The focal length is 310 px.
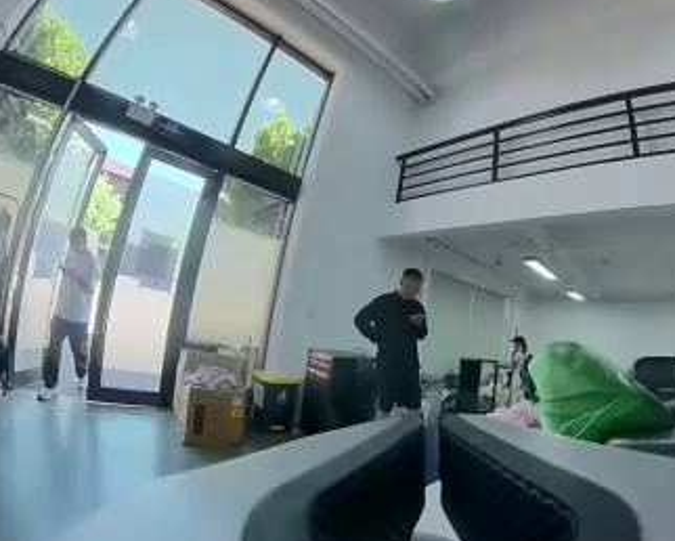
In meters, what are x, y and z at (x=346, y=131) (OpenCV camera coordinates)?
(0.067, -1.730, 3.792)

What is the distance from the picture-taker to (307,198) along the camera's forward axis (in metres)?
3.523

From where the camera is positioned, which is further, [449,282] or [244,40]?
[449,282]

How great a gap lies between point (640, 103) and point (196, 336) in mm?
4738

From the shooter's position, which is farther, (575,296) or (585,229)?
(575,296)

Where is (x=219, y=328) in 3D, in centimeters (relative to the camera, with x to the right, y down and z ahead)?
(-118.6, 56.6, 318.7)

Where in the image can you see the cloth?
(594, 388)

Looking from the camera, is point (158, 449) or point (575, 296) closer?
point (158, 449)

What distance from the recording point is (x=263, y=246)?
11.471 ft

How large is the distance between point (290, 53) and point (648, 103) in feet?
13.279

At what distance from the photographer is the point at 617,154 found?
6.474 feet

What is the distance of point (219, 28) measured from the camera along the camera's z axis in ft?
10.225

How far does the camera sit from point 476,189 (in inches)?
117.21

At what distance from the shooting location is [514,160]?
284.1cm

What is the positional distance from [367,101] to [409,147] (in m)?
0.869

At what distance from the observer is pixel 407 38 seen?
3.953 metres

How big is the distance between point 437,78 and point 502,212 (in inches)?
103.56

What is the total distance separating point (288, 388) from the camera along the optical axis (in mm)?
2913
